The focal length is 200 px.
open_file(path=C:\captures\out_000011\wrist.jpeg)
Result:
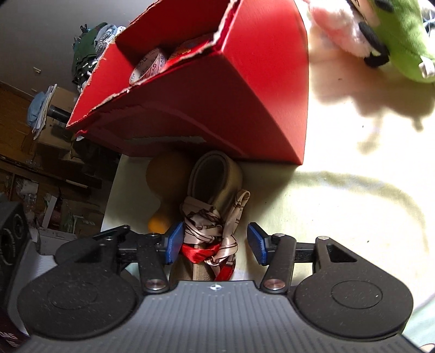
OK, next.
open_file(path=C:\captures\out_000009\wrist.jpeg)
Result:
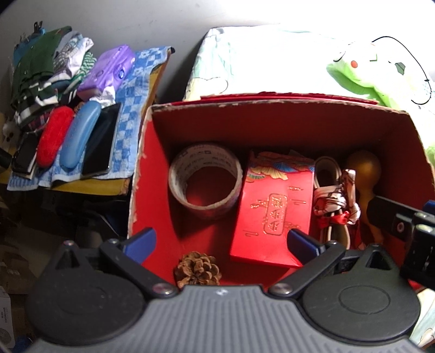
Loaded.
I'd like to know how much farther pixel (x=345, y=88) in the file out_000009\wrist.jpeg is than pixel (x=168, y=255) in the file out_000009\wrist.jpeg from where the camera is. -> 11.8 cm.
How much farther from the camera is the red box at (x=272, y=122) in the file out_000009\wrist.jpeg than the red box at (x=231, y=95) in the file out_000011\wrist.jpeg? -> 10.4 cm.
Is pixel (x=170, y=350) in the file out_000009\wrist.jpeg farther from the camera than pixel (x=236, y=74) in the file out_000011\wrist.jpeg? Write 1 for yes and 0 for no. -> 0
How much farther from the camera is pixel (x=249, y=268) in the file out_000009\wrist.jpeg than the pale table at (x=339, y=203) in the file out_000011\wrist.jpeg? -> 9.5 cm.
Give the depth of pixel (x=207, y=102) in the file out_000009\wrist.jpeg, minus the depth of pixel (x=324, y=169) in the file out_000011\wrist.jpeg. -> 2.3 cm.
